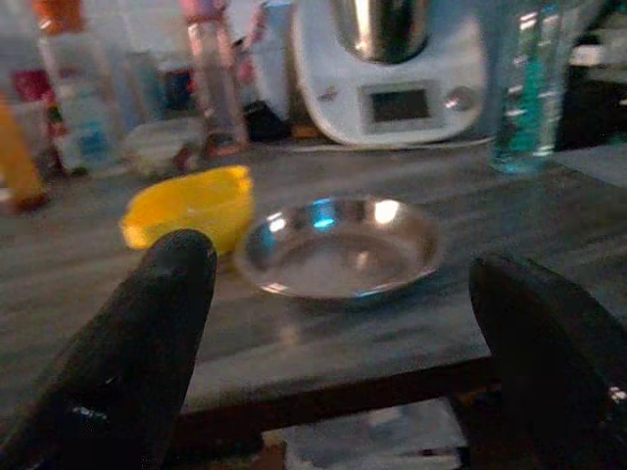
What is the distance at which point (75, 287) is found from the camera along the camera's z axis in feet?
1.082

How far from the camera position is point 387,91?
59.3 centimetres

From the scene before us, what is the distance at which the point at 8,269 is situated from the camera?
37.0cm

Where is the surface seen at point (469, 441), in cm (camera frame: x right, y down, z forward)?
(26.1, 35.3, 66.9)

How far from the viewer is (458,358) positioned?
9.30 inches

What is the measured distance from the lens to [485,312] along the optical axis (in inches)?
3.70

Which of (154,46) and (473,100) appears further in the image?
(154,46)

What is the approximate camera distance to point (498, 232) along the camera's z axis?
0.349 meters

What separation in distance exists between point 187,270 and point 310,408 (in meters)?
0.180

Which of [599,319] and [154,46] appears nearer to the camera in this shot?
[599,319]

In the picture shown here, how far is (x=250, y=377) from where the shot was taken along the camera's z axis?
0.228 meters

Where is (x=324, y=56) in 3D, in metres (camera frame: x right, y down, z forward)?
(0.014, -0.271, 0.607)

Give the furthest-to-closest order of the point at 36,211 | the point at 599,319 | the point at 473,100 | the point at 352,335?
1. the point at 473,100
2. the point at 36,211
3. the point at 352,335
4. the point at 599,319

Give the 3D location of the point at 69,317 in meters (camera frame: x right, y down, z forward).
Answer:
(-0.182, 0.063, 0.292)

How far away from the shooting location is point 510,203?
1.320 feet

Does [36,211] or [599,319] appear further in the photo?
[36,211]

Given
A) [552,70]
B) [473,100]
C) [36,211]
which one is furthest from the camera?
[473,100]

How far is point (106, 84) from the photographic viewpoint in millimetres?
597

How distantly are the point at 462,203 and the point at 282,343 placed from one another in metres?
0.258

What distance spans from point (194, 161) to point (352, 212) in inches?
12.50

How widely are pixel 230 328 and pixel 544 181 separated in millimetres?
380

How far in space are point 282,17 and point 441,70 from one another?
32.2 cm

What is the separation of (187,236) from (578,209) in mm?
402
